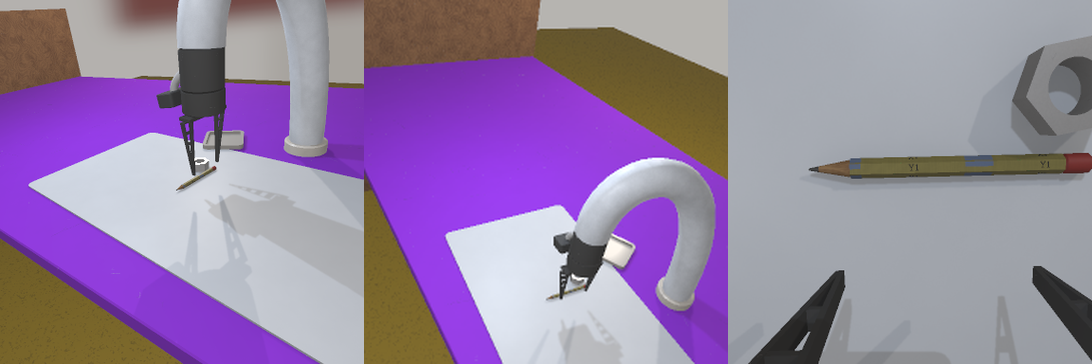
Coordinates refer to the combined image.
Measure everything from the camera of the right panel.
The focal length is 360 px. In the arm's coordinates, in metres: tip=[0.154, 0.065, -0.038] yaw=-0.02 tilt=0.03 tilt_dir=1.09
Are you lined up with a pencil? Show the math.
Pencil: at (960, 166)
Spot straight below the gripper: (929, 241)
Error right in the image ≈ 0.011 m
Error up in the image ≈ 0.033 m
Image right, in the arm's axes = (cos(yaw), sin(yaw)) = (cos(-0.02), sin(-0.02)) = (1.000, -0.020)
Image up, in the arm's axes = (-sin(yaw), cos(yaw)) = (0.020, 1.000)
Move = error right × image right + error up × image up = 0.011 × (1.000, -0.020) + 0.033 × (0.020, 1.000) = (0.012, 0.033) m
New position = tip + move = (0.154, 0.065) + (0.012, 0.033) = (0.166, 0.098) m
Length of the move = √(0.012² + 0.033²) = 0.035 m
Lined up (within 0.02 m)? 0.035 ≥ 0.02, so no
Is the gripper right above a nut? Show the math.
Nut: at (1090, 76)
Spot straight below the gripper: (929, 241)
Error right in the image ≈ 0.061 m
Error up in the image ≈ 0.067 m
Image right, in the arm's axes = (cos(yaw), sin(yaw)) = (cos(-0.02), sin(-0.02)) = (1.000, -0.020)
Image up, in the arm's axes = (-sin(yaw), cos(yaw)) = (0.020, 1.000)
Move = error right × image right + error up × image up = 0.061 × (1.000, -0.020) + 0.067 × (0.020, 1.000) = (0.062, 0.066) m
New position = tip + move = (0.154, 0.065) + (0.062, 0.066) = (0.216, 0.131) m
Length of the move = √(0.062² + 0.066²) = 0.091 m
Lined up (within 0.02 m)? 0.091 ≥ 0.02, so no
